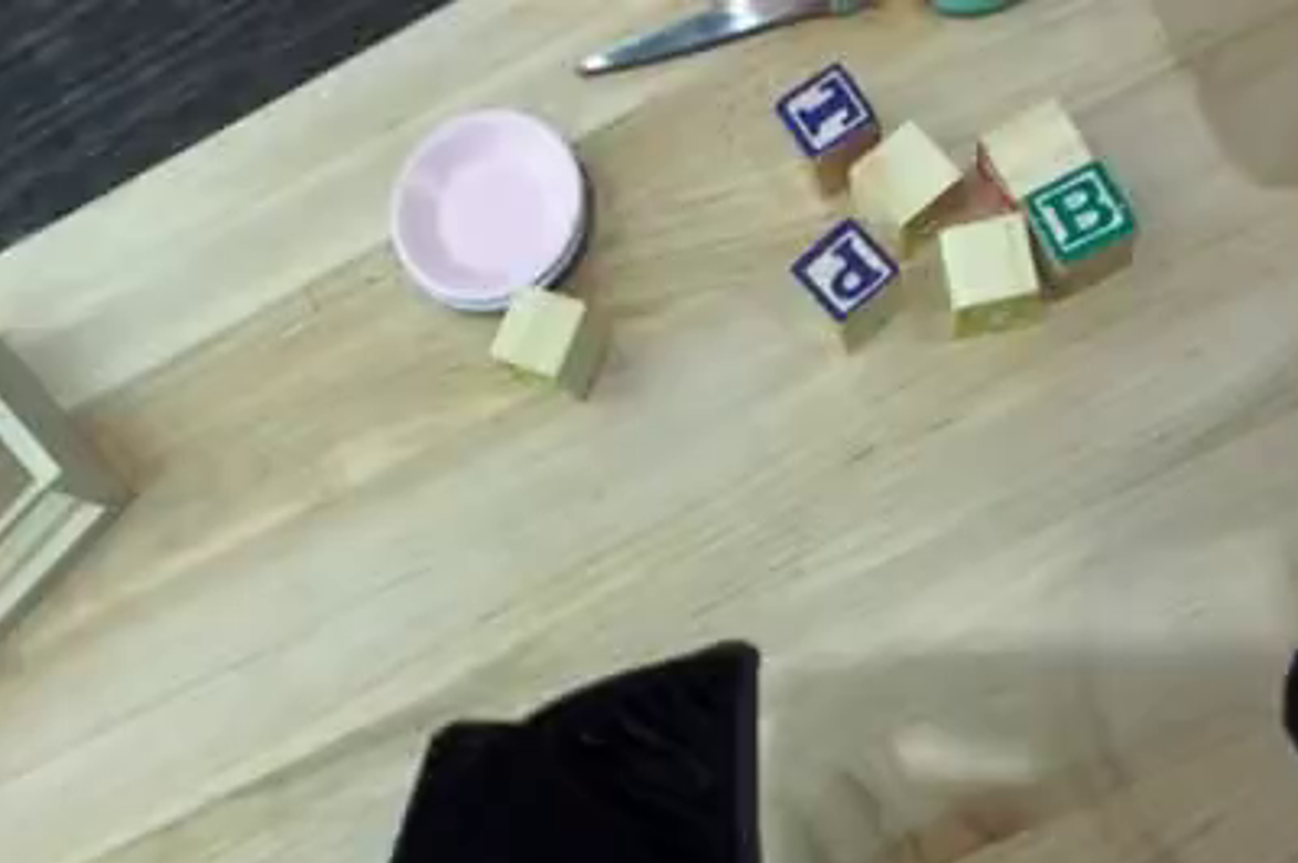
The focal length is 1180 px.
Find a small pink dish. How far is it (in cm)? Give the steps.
Pixel: (491, 206)
Endpoints: (399, 258), (571, 155)
Size in pixels = sqrt((571 - 399)^2 + (258 - 155)^2) = 200 px
Real size ≈ 8.1 cm
Distance = focal length * real size / size in pixels = 1180 * 8.1 / 200 = 47.8 cm
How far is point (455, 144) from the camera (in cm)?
48.0
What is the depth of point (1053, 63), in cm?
45.3
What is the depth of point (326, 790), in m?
0.46
